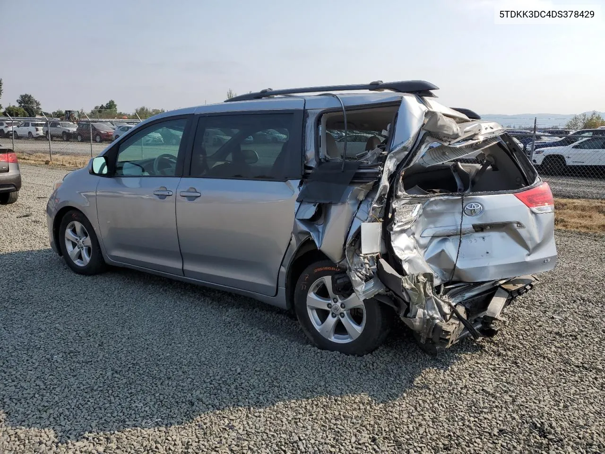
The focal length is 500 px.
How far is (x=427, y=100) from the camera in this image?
3707 millimetres

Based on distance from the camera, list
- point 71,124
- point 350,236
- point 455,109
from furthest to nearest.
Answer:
1. point 71,124
2. point 455,109
3. point 350,236

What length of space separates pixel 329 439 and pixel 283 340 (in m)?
1.32

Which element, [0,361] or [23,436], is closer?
[23,436]

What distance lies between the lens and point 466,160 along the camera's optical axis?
15.6ft

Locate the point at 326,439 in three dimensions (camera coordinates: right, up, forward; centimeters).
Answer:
(14, -121, 286)

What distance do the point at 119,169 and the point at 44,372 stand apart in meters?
2.46

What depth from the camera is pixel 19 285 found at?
540 centimetres

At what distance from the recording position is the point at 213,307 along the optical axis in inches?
190

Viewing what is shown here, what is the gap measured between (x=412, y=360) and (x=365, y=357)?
36 centimetres

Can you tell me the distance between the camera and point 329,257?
11.5ft

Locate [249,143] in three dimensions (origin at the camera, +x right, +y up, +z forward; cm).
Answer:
(-46, 73, 437)

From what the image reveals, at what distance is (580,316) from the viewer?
4641 millimetres

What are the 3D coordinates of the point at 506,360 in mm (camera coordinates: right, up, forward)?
(1542, -1006, 3807)

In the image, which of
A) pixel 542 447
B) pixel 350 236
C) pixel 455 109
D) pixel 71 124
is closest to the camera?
pixel 542 447

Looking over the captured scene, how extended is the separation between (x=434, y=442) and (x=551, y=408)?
0.88 m

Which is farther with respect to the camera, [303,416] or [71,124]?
[71,124]

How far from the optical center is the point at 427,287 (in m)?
3.35

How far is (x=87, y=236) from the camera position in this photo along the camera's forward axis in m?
5.75

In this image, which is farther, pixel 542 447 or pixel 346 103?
pixel 346 103

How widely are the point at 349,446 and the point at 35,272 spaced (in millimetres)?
4620

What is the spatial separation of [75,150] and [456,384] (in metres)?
27.5

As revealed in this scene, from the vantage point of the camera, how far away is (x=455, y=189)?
4559 millimetres
